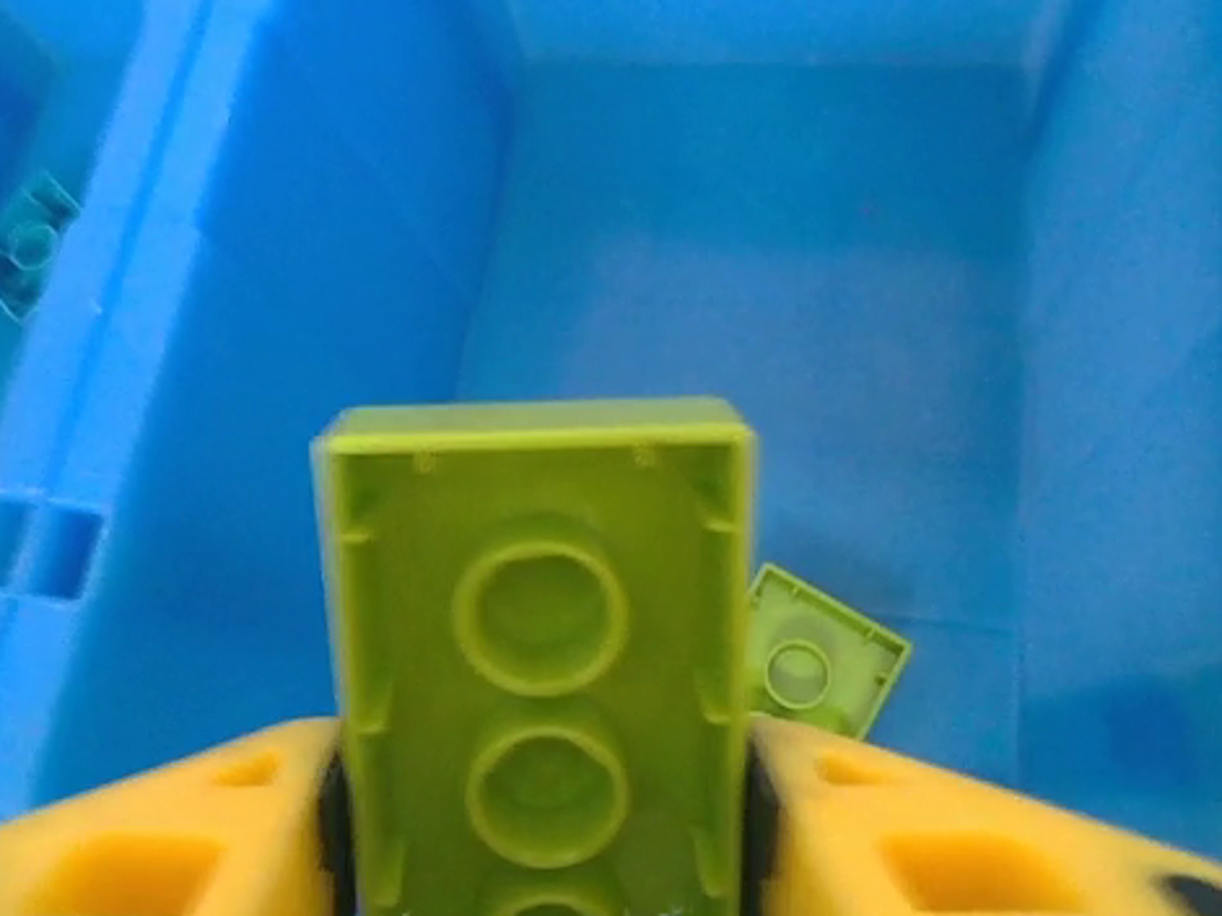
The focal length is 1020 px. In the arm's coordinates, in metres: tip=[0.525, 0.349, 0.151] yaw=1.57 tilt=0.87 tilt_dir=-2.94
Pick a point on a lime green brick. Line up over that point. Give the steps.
Lime green brick: at (538, 668)
Spot straight below the gripper: (551, 767)
Offset right in the picture: about 0.003 m
Offset up in the picture: about 0.007 m
Picture right, in the arm's axes = (cos(yaw), sin(yaw)) = (cos(1.57), sin(1.57)) = (0.001, 1.000)
Picture up, in the arm's axes = (-sin(yaw), cos(yaw)) = (-1.000, 0.001)
Move = offset right * picture right + offset up * picture up = 0.003 * (0.001, 1.000) + 0.007 * (-1.000, 0.001) = (-0.007, 0.003) m
Target = tip + move = (0.525, 0.349) + (-0.007, 0.003) = (0.518, 0.352) m
Length of the move = sqrt((-0.007)^2 + 0.003^2) = 0.008 m
Lined up to begin with (within 0.02 m)? 0.008 < 0.02, so yes
